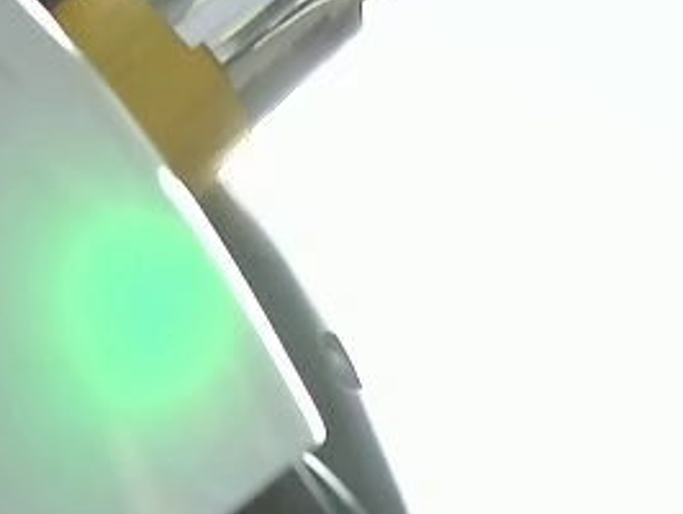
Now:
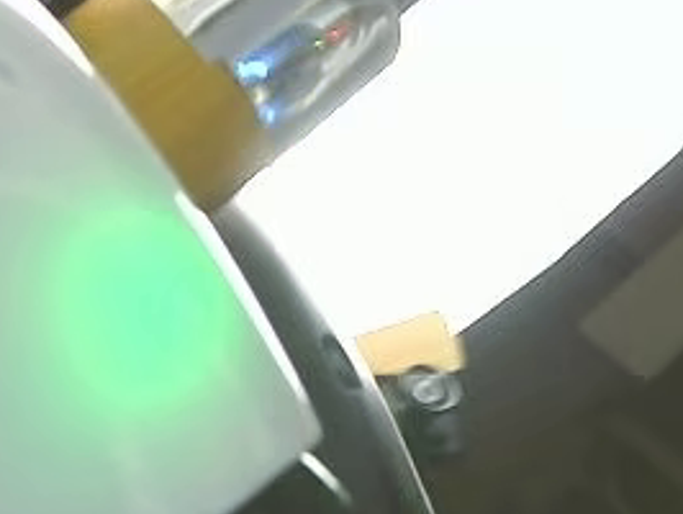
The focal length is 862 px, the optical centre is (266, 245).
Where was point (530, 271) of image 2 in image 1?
out of view
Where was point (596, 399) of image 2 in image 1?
out of view
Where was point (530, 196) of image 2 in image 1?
out of view
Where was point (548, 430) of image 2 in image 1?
out of view
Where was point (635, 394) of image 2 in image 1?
out of view
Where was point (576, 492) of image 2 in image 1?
out of view
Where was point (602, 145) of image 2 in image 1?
out of view
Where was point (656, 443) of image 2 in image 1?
out of view
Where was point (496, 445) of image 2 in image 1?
out of view
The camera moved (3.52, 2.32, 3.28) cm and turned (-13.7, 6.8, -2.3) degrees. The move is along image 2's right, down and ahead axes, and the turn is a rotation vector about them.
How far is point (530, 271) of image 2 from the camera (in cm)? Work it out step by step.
In image 1: out of view, so can't triangulate
Depth by eye: about 66.7 cm
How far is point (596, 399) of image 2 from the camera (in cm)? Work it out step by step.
In image 1: out of view, so can't triangulate
Depth by eye: about 202.8 cm
